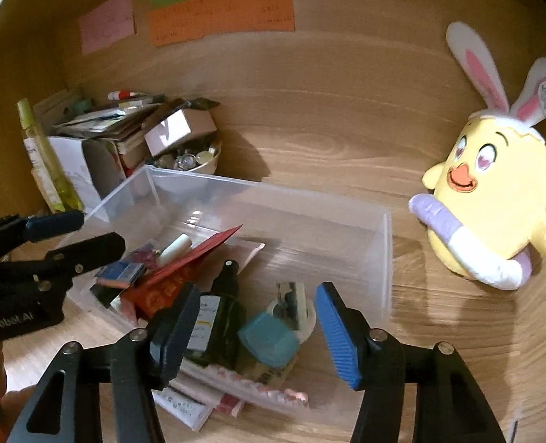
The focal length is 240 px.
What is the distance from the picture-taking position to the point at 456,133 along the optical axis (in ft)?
0.764

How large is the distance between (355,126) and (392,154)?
6.2 centimetres

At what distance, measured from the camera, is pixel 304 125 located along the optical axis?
0.980 feet

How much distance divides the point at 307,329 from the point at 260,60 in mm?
294

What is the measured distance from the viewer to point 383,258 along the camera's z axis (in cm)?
15.4

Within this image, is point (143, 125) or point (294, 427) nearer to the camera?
point (294, 427)

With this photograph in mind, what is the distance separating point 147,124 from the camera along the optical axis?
252mm

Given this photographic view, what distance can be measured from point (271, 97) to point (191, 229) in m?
0.194

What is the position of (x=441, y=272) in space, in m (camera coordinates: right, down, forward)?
(0.190, 0.055, 0.220)

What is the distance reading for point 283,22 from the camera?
21.4 centimetres

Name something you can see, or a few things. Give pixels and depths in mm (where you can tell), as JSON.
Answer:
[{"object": "yellow plush chick", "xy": [498, 202]}, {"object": "dark bottle", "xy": [221, 313], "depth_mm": 153}, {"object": "teal case", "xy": [269, 339], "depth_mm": 139}]

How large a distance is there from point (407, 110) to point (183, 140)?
281 mm

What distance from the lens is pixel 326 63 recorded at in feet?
0.779

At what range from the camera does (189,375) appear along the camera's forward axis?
0.144m

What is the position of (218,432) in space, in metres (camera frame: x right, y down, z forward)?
(-0.035, 0.150, 0.121)

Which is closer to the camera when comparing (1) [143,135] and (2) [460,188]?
(2) [460,188]

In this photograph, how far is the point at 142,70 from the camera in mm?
286

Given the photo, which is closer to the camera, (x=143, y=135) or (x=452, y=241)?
(x=452, y=241)
